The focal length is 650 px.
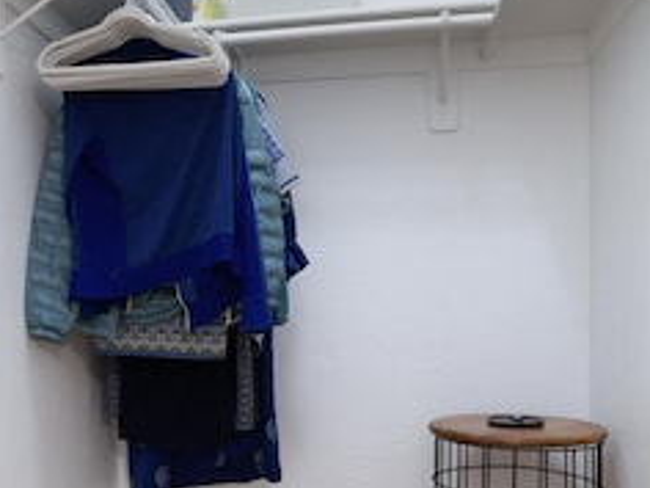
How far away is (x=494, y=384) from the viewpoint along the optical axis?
2.24 meters

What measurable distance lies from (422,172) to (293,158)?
0.44m

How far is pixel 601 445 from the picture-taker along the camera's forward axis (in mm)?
2059

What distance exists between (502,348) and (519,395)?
16 cm

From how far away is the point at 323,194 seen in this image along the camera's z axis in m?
2.34

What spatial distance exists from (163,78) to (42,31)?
0.50 m

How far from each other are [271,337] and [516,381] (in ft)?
2.68

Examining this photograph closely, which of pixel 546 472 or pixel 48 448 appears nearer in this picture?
pixel 48 448

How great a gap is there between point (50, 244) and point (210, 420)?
2.45ft

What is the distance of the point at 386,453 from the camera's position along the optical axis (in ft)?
7.34

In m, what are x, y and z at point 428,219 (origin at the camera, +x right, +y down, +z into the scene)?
(0.31, -0.06, 2.32)

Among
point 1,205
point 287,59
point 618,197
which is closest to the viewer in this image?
point 1,205

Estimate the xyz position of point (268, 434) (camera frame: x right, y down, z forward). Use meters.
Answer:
(-0.20, 0.63, 2.05)

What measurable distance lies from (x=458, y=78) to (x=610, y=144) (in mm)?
523

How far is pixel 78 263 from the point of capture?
1.69 metres

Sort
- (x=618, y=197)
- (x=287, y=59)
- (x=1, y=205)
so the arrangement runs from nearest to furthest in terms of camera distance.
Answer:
(x=1, y=205) < (x=618, y=197) < (x=287, y=59)

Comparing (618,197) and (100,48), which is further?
(618,197)

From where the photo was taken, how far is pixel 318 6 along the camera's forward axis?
2.19m

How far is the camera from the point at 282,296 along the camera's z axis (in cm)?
182

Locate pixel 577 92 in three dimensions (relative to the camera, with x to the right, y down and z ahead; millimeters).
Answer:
(762, -456, 2340)

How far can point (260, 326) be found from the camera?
167 cm

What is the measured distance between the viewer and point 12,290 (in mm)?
1600
